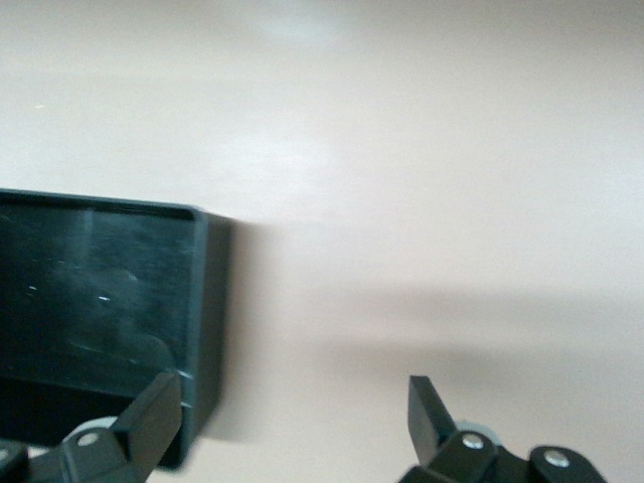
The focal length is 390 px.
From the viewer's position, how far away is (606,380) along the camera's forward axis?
1.266ft

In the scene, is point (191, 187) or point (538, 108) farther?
point (191, 187)

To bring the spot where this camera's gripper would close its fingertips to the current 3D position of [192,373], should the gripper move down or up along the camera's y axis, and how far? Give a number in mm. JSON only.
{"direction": "down", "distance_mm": 61}

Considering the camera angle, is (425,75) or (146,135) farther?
(146,135)

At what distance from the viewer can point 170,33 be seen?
43.7cm

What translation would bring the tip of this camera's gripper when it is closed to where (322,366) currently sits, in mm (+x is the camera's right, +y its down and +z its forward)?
(9, 75, 261)

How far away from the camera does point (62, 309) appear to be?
0.446m

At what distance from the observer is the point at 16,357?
455 mm

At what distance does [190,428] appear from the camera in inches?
14.23

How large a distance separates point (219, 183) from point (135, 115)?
0.428ft

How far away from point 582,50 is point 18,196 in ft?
1.970

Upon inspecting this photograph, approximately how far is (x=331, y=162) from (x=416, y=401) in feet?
1.038

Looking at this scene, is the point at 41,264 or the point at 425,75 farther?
the point at 41,264

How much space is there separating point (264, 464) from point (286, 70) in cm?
43.8

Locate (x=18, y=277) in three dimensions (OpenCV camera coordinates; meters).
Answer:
(-0.359, 0.040, 0.452)

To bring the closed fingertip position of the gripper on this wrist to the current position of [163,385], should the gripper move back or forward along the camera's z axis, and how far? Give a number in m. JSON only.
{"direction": "back", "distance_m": 0.028}

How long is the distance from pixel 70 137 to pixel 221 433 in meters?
0.390

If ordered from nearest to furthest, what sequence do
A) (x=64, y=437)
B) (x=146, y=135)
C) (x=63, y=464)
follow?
(x=63, y=464) < (x=64, y=437) < (x=146, y=135)

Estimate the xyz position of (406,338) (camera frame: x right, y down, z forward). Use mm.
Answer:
(86, 101, 412)

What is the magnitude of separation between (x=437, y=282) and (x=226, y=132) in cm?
28.0

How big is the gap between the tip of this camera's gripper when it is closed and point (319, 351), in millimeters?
268

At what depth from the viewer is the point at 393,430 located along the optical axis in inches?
16.40

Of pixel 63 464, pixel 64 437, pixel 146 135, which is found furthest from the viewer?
pixel 146 135

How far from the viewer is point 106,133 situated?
1.481 ft

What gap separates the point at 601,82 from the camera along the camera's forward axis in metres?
0.378

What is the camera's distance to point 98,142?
1.486ft

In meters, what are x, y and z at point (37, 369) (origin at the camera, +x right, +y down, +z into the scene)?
(-0.336, 0.148, 0.451)
